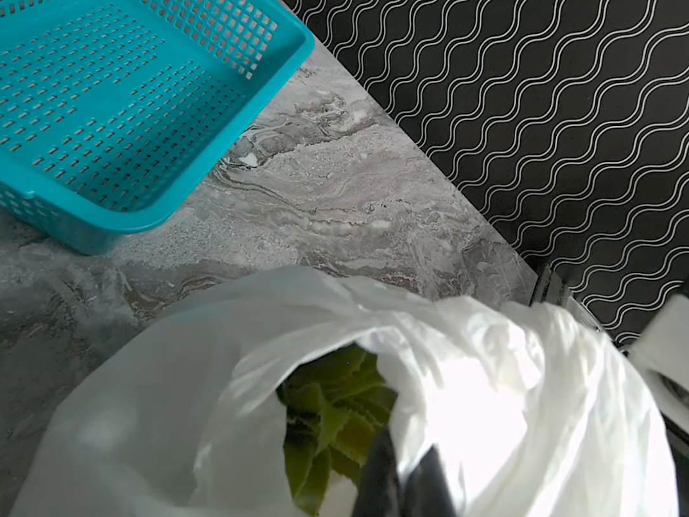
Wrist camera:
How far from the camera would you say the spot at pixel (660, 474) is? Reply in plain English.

The range from the camera to the spot at pixel (660, 474) is 4.5 in.

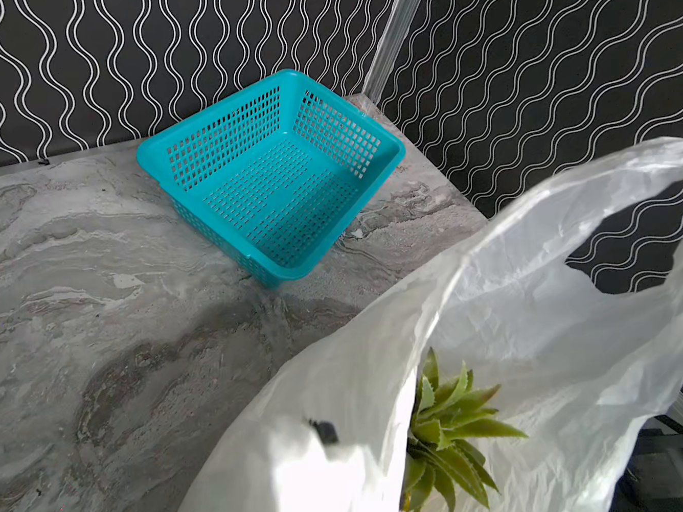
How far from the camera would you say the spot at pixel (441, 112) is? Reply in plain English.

The range from the camera to the spot at pixel (441, 112) is 30.7 in.

